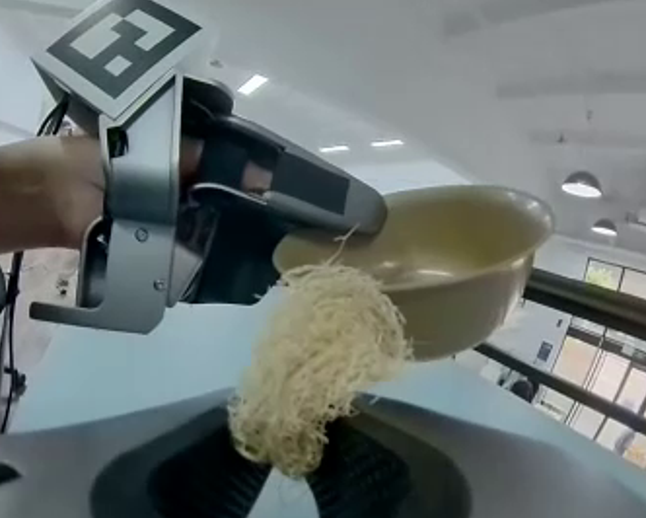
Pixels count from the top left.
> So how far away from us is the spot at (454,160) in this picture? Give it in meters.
4.052 meters.
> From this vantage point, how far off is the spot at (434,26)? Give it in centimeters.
287.5 centimeters.
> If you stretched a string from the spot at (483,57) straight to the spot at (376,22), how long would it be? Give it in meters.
1.597 meters.
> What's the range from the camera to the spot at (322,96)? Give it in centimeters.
279.4 centimeters.
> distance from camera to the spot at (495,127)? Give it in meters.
4.089 meters.
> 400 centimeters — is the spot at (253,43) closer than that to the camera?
Yes.
